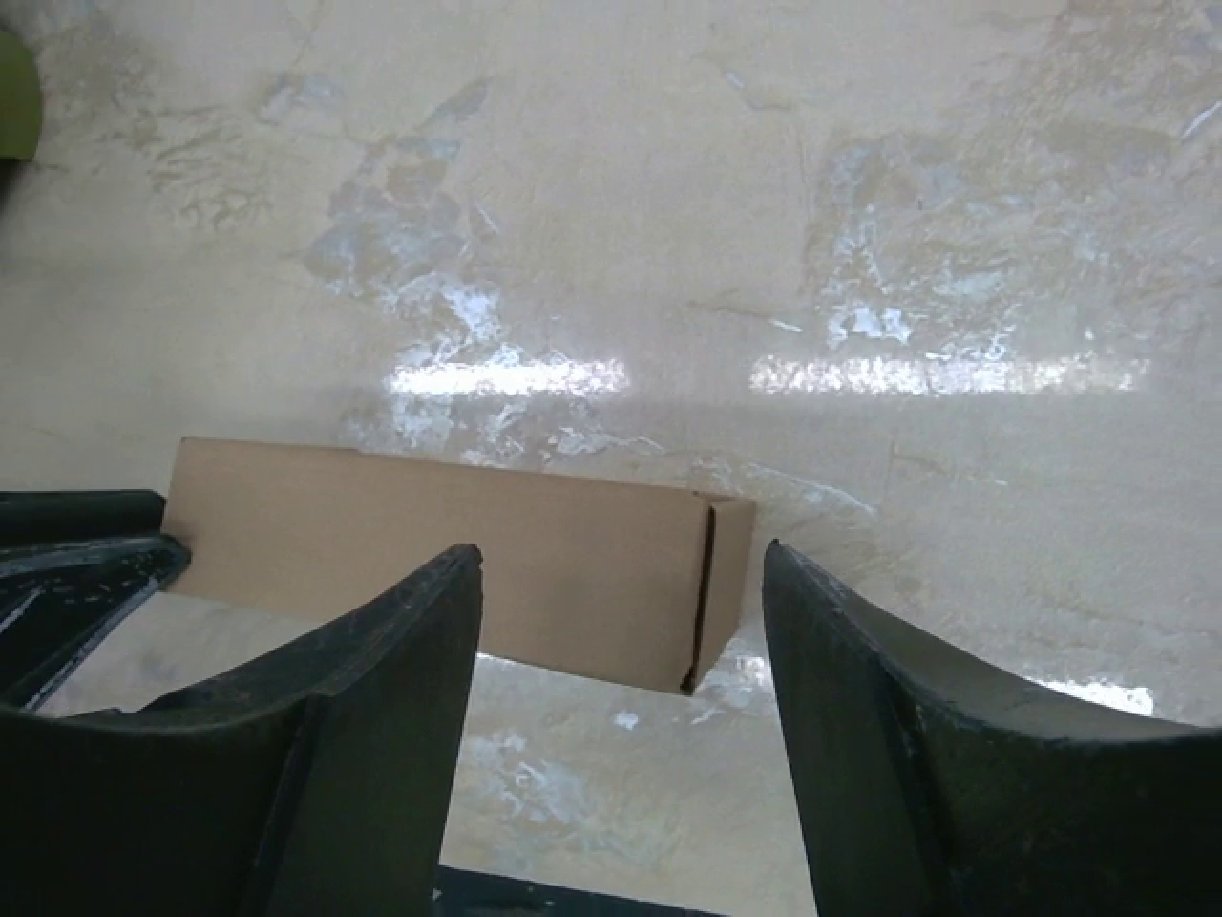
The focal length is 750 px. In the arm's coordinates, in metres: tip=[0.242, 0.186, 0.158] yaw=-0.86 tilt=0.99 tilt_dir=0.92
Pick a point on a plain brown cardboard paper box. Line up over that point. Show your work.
Plain brown cardboard paper box: pixel (613, 581)
Spot straight below the gripper: (677, 552)
Error right in the image ≈ -0.017 m
Error up in the image ≈ -0.008 m
Image right, in the arm's axes = (cos(yaw), sin(yaw)) = (cos(-0.86), sin(-0.86)) = (0.652, -0.758)
Image up, in the arm's axes = (-sin(yaw), cos(yaw)) = (0.758, 0.652)
Move = error right × image right + error up × image up = -0.017 × (0.652, -0.758) + (-0.008) × (0.758, 0.652) = (-0.017, 0.008) m
Target = tip + move = (0.242, 0.186) + (-0.017, 0.008) = (0.225, 0.194) m
Length of the move = √((-0.017)² + 0.008²) = 0.019 m
Lined up before moving (within 0.02 m)? 0.019 < 0.02, so yes
